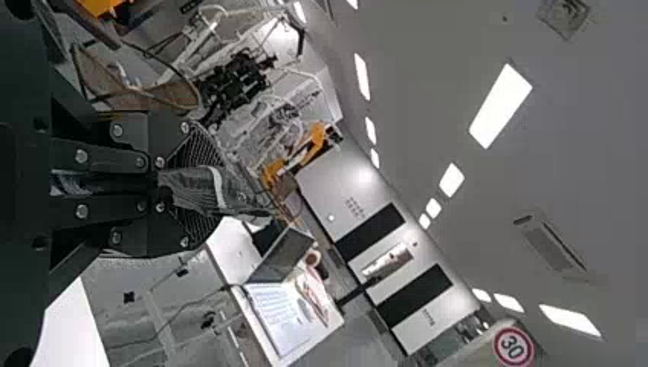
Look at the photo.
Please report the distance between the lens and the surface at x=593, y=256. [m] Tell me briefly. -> Depth: 3.09 m.
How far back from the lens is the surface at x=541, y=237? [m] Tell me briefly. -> Depth: 3.62 m.
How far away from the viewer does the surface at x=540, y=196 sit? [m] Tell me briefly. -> About 3.29 m from the camera.
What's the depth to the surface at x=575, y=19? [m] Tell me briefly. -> Close to 1.86 m.
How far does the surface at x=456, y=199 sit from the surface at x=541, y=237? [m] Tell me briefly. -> 1.95 m or so.
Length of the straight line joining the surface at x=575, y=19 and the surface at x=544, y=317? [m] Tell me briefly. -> Just about 4.96 m.
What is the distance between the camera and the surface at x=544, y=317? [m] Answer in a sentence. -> It's roughly 5.20 m from the lens.
